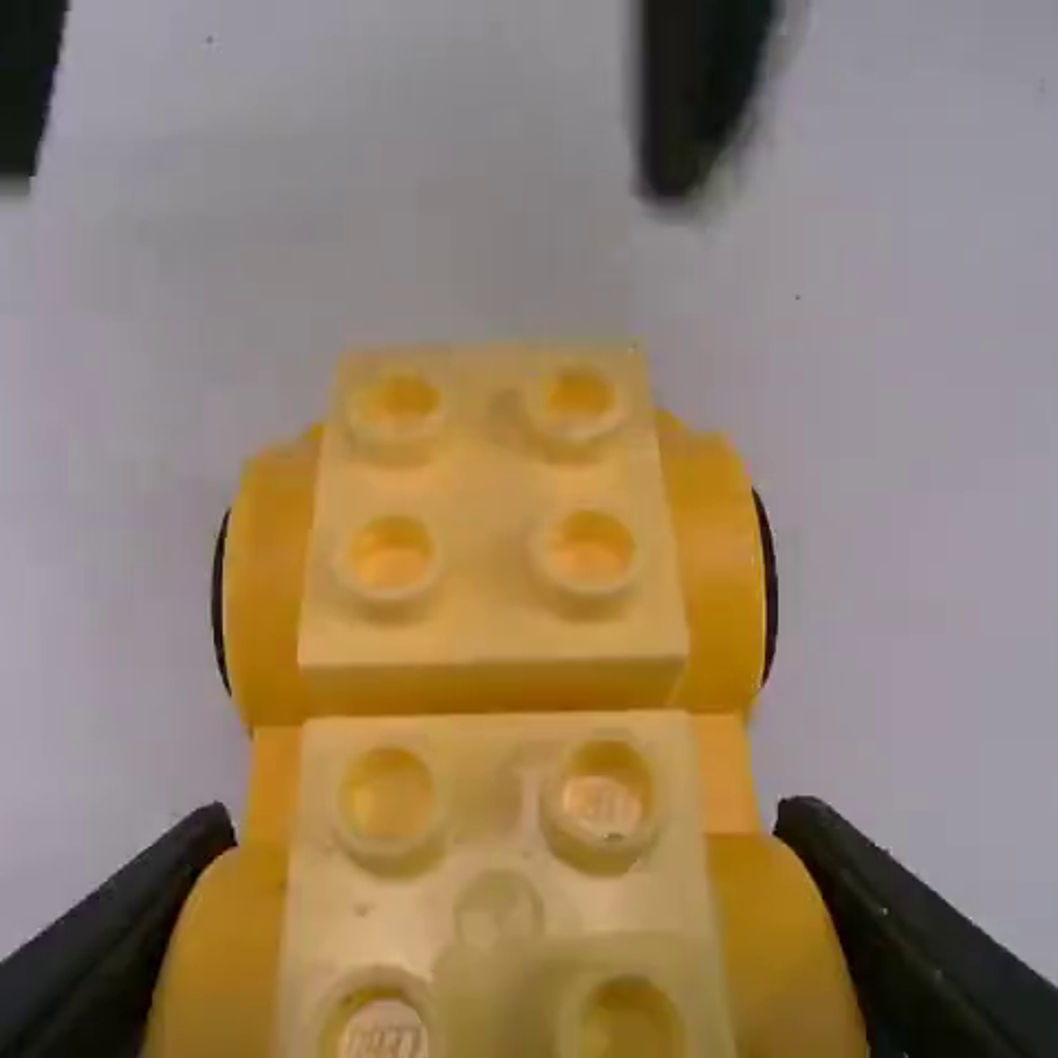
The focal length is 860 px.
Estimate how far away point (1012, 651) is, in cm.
11.8
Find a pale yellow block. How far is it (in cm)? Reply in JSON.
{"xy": [494, 552], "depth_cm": 6.8}
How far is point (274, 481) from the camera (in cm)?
8.2
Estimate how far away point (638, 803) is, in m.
0.063
